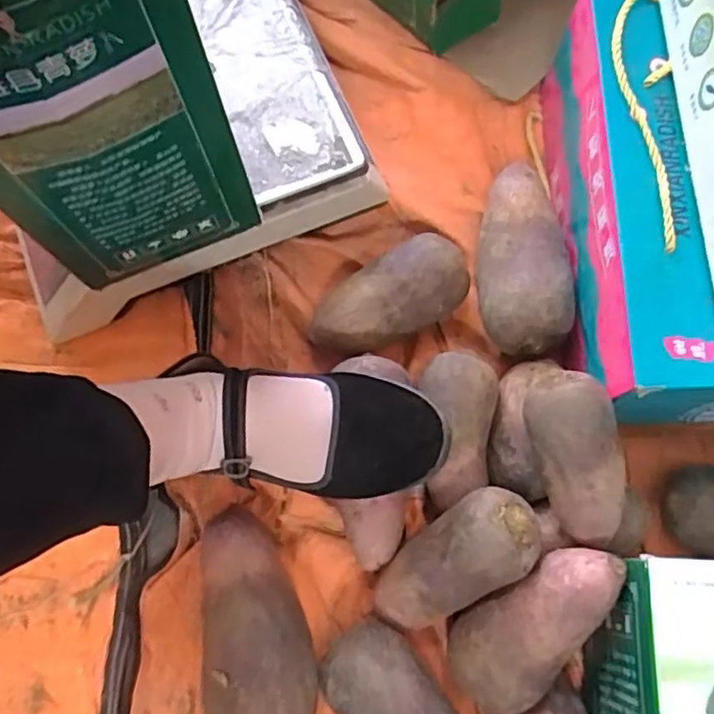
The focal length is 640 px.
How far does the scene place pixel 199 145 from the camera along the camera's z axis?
0.360 metres

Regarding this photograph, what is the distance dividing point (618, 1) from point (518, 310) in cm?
24.4

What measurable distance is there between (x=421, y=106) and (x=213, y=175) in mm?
304

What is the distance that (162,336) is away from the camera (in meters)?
0.586

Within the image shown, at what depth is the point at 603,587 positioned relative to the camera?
16.13 inches

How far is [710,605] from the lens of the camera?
0.380 meters

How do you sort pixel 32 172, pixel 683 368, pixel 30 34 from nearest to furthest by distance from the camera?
pixel 30 34
pixel 32 172
pixel 683 368

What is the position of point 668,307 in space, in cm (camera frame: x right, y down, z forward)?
(20.9, -3.3, 42.3)

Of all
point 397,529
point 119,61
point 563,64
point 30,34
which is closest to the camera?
point 30,34

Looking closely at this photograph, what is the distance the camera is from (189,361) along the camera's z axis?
47.2 cm

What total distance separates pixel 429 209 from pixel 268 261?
0.515 feet

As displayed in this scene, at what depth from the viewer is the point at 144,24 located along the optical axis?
0.271 meters

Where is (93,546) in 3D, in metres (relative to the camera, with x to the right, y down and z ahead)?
(-0.213, 0.154, 0.522)

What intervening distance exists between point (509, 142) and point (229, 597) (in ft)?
1.622

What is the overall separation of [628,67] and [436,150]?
18.8cm

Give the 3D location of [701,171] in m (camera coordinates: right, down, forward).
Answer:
(0.244, -0.131, 0.445)

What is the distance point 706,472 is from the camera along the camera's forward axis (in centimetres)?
48.8

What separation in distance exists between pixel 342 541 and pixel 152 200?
0.983ft

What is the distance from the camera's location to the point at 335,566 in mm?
517

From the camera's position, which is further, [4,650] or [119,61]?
[4,650]

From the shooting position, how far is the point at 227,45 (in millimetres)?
523

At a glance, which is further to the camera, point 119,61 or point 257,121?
point 257,121

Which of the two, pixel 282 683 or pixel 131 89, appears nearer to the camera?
pixel 131 89
